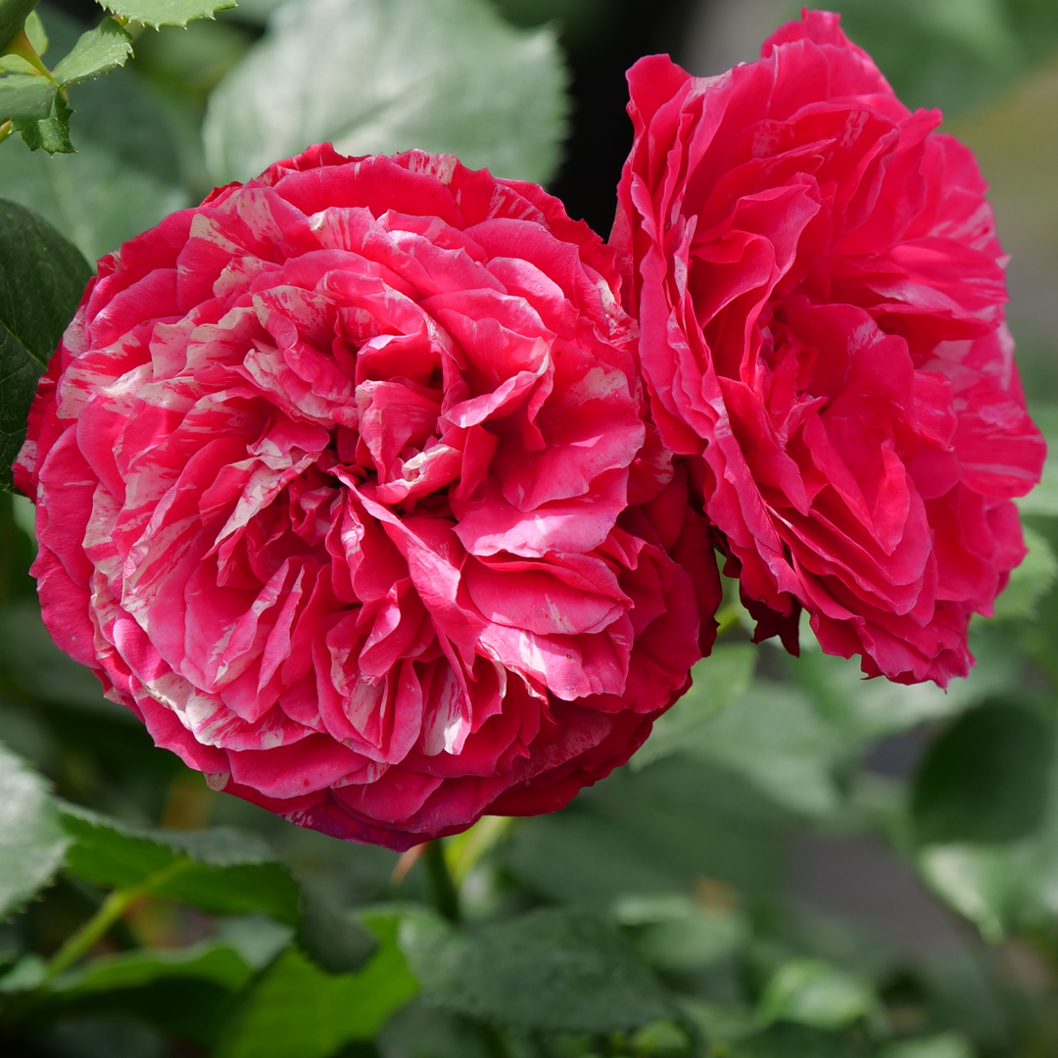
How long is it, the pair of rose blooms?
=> 0.122 metres
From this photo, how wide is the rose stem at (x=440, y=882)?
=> 0.004 metres
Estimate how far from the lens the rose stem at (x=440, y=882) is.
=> 0.297 metres
